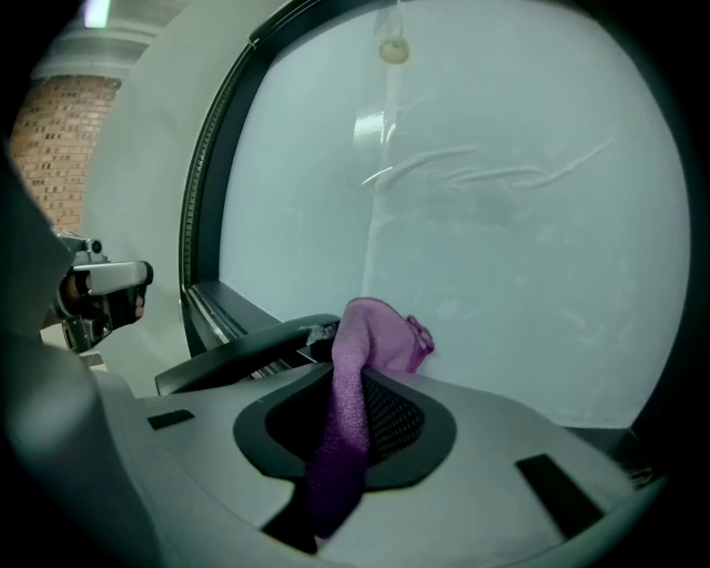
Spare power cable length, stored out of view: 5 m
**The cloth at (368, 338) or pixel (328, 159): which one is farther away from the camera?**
pixel (328, 159)

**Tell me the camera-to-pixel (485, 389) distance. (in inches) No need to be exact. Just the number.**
4

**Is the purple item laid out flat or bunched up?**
Bunched up and draped

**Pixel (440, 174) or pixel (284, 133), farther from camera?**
pixel (284, 133)

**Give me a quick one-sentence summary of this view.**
A fisheye view shows a purple cloth held up in front of a pale, glossy dark-framed panel, with a grey gripper body in the foreground and another mechanical device at the left.

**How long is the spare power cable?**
The spare power cable is 5 m long.

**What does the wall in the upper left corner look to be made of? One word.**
Brick

